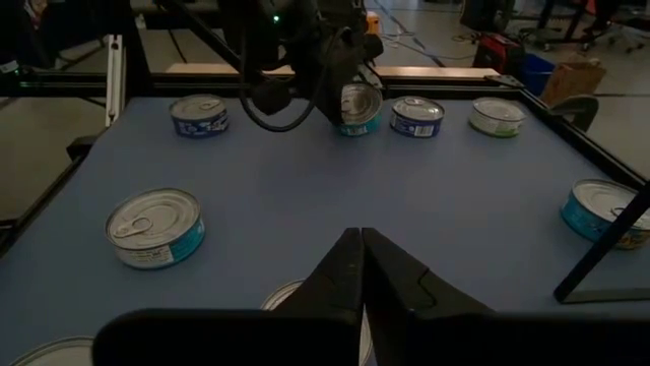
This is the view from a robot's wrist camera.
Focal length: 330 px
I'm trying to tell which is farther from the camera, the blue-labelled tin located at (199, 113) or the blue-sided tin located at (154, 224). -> blue-labelled tin
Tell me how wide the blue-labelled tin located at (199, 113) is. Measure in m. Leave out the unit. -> 0.076
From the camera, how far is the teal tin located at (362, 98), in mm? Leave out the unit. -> 523
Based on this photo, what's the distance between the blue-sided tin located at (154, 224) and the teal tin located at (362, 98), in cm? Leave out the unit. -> 34.9
